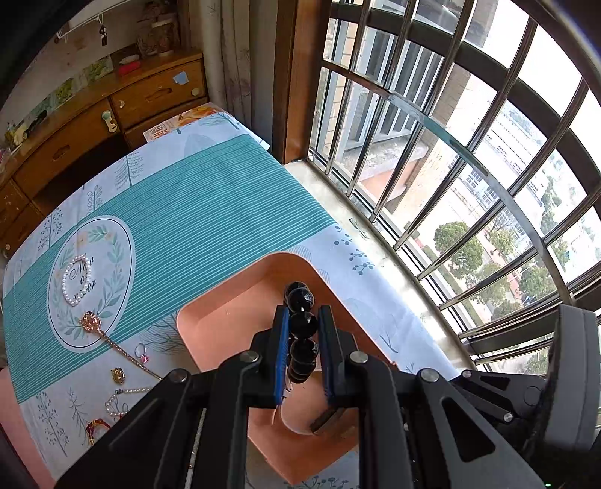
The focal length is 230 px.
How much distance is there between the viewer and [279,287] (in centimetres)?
23.6

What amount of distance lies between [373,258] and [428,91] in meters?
0.489

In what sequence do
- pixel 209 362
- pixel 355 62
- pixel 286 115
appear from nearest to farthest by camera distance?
pixel 209 362, pixel 355 62, pixel 286 115

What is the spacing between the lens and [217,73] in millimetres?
584

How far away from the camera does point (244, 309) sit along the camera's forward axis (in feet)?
0.726

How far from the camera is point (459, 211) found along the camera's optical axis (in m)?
0.432

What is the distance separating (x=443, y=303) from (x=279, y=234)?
1.852 ft

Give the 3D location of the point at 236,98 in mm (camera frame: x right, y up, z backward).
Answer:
(-239, 596, -712)

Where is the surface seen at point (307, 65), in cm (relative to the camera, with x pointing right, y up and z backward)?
(2.3, 54.4, -49.8)

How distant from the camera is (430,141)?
420 millimetres

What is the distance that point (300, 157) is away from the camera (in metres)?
0.838

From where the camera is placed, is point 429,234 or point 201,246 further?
point 429,234

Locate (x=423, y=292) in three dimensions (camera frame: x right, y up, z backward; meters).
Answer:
(0.374, -0.112, -0.618)

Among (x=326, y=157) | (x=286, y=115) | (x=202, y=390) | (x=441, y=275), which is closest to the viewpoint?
(x=202, y=390)

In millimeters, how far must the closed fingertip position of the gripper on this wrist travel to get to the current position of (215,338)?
119

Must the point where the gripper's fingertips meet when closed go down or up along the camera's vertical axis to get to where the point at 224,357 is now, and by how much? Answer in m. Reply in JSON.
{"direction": "down", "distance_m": 0.063}

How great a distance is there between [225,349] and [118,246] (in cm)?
20.4

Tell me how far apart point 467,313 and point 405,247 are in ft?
0.941

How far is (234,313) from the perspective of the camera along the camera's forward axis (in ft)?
0.716

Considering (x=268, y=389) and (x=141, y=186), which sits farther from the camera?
(x=141, y=186)

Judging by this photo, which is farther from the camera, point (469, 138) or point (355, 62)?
point (355, 62)

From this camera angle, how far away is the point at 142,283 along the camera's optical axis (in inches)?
8.82

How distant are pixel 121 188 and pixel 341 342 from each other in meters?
0.393

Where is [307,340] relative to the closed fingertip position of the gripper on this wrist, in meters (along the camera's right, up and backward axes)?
(0.005, -0.010, 0.013)

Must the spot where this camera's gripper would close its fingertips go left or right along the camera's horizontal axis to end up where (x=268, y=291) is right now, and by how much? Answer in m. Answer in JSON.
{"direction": "left", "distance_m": 0.031}

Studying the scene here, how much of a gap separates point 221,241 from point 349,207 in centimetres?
57.9

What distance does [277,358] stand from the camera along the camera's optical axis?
79mm
